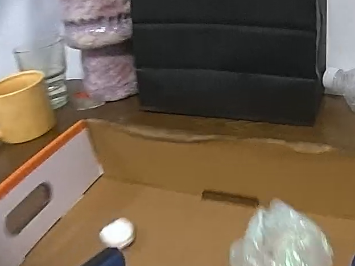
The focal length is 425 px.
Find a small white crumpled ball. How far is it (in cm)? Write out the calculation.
Pixel: (117, 233)
Edges: (101, 243), (134, 226)
Size in the image = sqrt((134 - 101)^2 + (243 - 226)^2) = 37 px
True size: about 3.3 cm
Distance = focal length * true size / size in the image = 425 * 3.3 / 37 = 37.9 cm
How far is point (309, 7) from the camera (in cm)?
46.5
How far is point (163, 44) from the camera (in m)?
0.552
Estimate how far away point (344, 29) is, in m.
0.583
